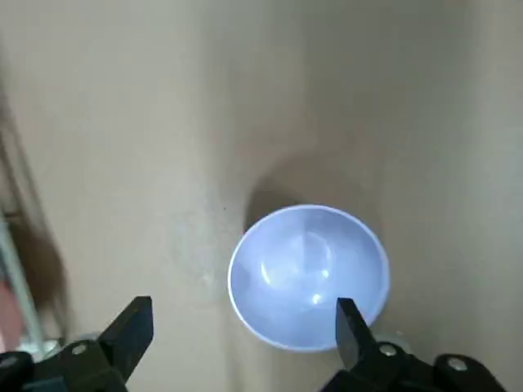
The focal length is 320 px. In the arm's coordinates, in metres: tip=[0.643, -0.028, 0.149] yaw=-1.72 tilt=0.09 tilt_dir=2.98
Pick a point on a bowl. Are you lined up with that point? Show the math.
Bowl: at (306, 256)
Where the gripper would land: (255, 228)
Gap right in the picture ≈ 0.046 m
Gap up in the picture ≈ -0.033 m
Picture right, in the arm's axes = (cos(yaw), sin(yaw)) = (cos(-1.72), sin(-1.72)) = (-0.149, -0.989)
Picture up, in the arm's axes = (-sin(yaw), cos(yaw)) = (0.989, -0.149)
Move = gap right * picture right + gap up * picture up = 0.046 * (-0.149, -0.989) + (-0.033) * (0.989, -0.149) = (-0.039, -0.041) m
Goal = tip + move = (0.643, -0.028) + (-0.039, -0.041) = (0.604, -0.069) m
Length of the move = sqrt((-0.039)^2 + (-0.041)^2) = 0.057 m
Lined up (within 0.02 m)? 0.057 >= 0.02, so no
